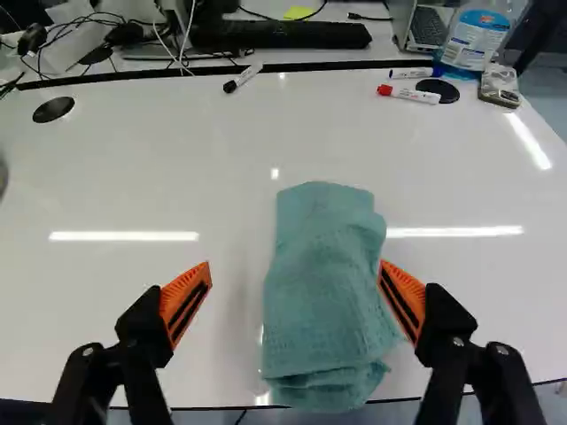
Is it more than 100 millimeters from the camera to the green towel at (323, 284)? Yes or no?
Yes

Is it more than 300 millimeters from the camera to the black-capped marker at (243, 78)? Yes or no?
Yes

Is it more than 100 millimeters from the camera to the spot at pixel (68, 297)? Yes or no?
Yes

